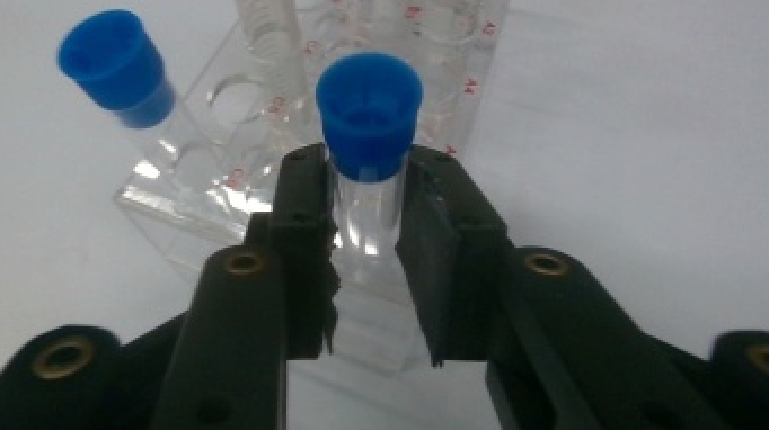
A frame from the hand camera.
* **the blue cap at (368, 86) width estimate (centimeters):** 1.4
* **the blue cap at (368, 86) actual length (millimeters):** 21
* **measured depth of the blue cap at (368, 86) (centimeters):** 7.5
